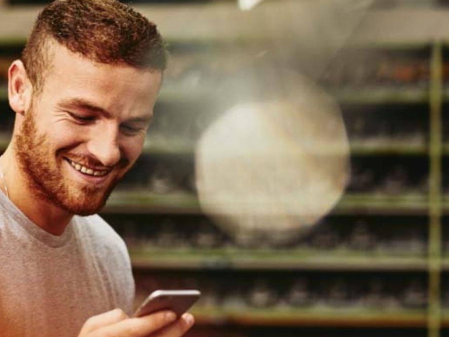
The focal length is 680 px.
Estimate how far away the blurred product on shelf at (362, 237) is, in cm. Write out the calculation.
Endpoints: (362, 220), (362, 250)
True size ~ 17.2 cm
Apparent size = 250 - 220 = 30 px
Distance from the camera = focal length * true size / apparent size = 680 * 17.2 / 30 = 389.9 cm
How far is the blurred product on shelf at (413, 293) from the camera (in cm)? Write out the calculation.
Endpoints: (414, 278), (414, 308)
True size ~ 16.8 cm
Apparent size = 308 - 278 = 30 px
Distance from the camera = focal length * true size / apparent size = 680 * 16.8 / 30 = 380.8 cm
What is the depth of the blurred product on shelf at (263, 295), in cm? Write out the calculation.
Endpoints: (247, 295), (279, 295)
True size ~ 18.6 cm
Apparent size = 279 - 247 = 32 px
Distance from the camera = focal length * true size / apparent size = 680 * 18.6 / 32 = 395.3 cm
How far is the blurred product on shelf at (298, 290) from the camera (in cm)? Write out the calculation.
Endpoints: (299, 276), (299, 307)
True size ~ 17.3 cm
Apparent size = 307 - 276 = 31 px
Distance from the camera = focal length * true size / apparent size = 680 * 17.3 / 31 = 379.5 cm
